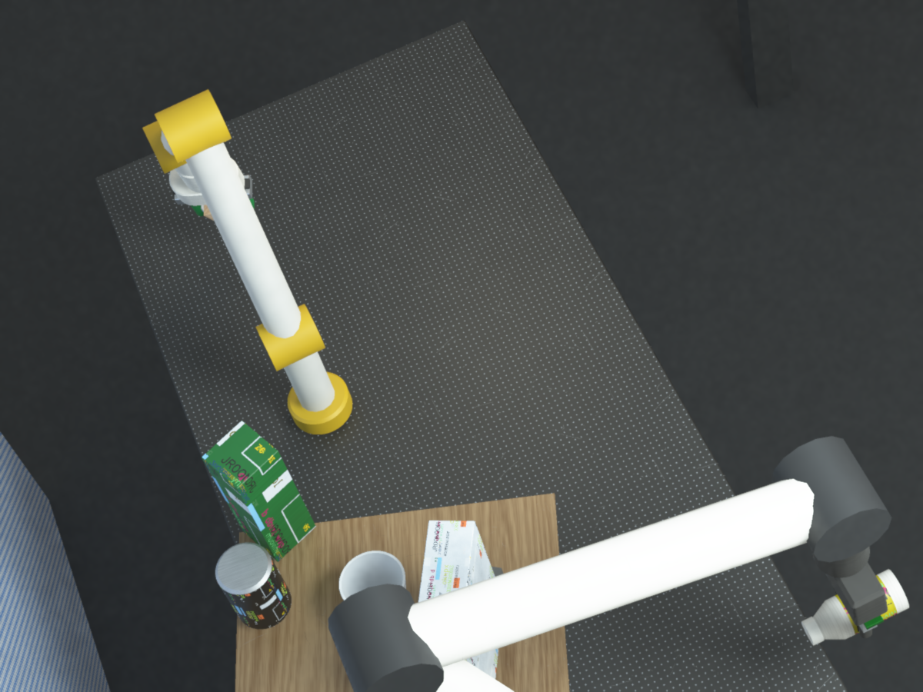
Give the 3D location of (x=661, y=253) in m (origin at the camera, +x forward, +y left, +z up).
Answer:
(3.782, -0.372, 0.173)

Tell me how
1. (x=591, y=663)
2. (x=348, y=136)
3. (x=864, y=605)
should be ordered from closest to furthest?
(x=864, y=605) → (x=591, y=663) → (x=348, y=136)

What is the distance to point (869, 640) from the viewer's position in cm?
328.4

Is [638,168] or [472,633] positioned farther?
[638,168]

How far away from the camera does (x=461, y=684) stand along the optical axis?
2.030m

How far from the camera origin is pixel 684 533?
2000 mm

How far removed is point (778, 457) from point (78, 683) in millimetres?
1235

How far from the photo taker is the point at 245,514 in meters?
2.620

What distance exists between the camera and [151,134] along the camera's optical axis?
257.6cm

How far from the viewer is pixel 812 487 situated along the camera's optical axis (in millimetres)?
2028

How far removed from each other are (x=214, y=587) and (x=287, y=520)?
94.7cm

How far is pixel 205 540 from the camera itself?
11.865 ft

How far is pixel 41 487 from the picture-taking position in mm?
3744

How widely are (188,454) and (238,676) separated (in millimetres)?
1155

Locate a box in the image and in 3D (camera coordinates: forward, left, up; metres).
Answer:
[259, 490], at (2.570, 0.256, -0.184)

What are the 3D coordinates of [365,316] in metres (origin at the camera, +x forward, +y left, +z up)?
(2.893, 0.137, 0.042)

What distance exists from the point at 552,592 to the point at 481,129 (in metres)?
1.219

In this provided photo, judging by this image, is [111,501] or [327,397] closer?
[327,397]
